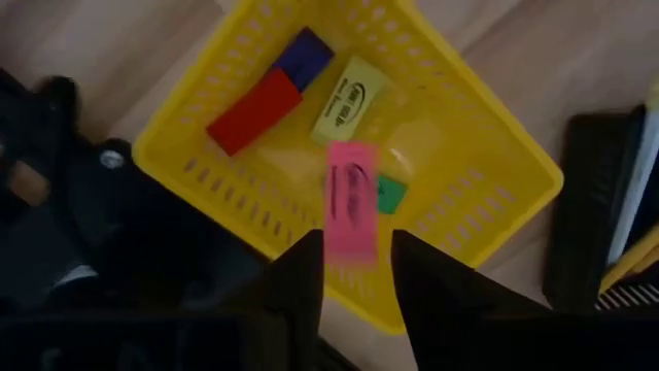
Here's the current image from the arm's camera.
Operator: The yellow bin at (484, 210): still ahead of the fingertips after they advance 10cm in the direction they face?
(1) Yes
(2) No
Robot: 2
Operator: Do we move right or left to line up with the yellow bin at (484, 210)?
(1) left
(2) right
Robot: 2
